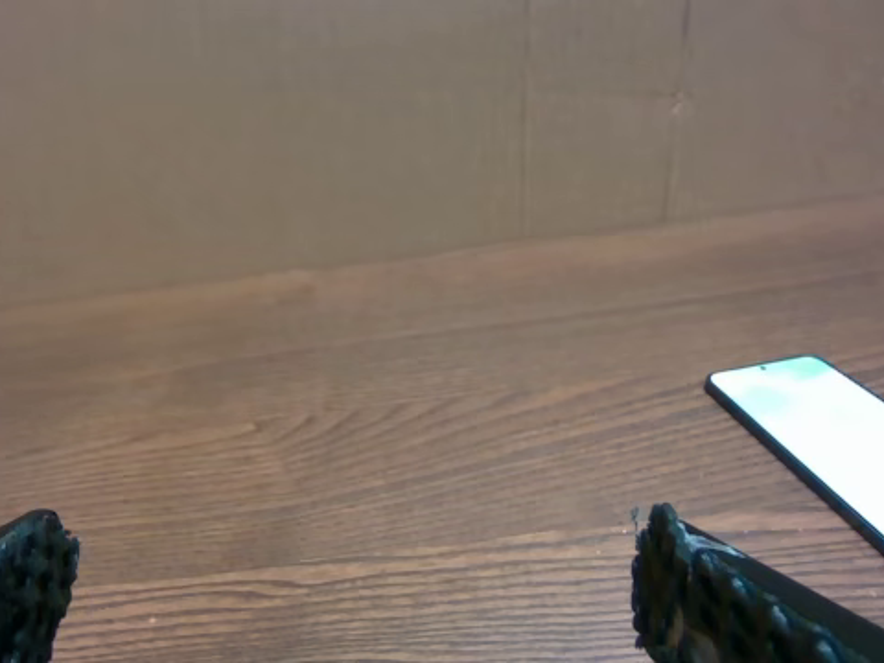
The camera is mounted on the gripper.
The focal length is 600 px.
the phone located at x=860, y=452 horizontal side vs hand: right
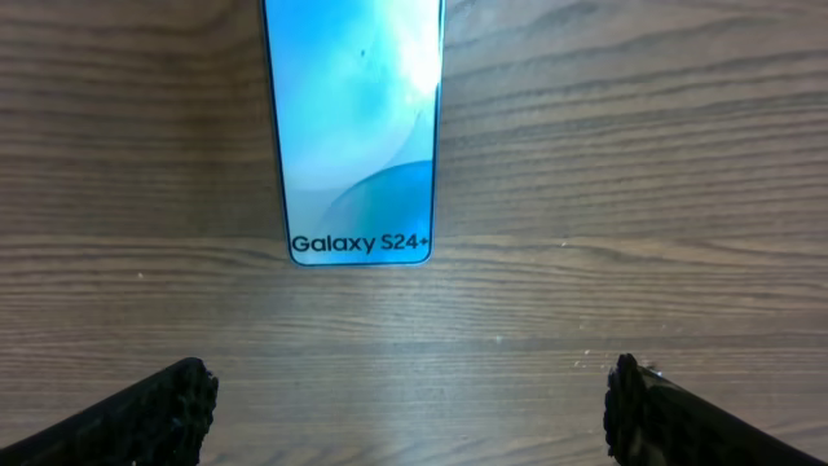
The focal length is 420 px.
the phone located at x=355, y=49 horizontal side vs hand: left
